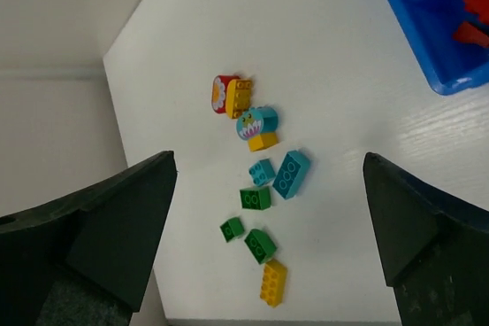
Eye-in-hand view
> Considering only width, is the yellow lego located at <275, 271> narrow enough to pass between fingers opened to 60 millimeters? Return a boolean.
true
> In terms of width, is the green block located at <263, 247> smaller than 82 millimeters? Return a boolean.
true
> Given the location of the green block located at <263, 247>, what camera-frame translation (left/right, up/down, forward/back) would bring the yellow lego located at <275, 271> to it? (in millimeters)
19 millimeters to the left, 34 millimeters up and 7 millimeters forward
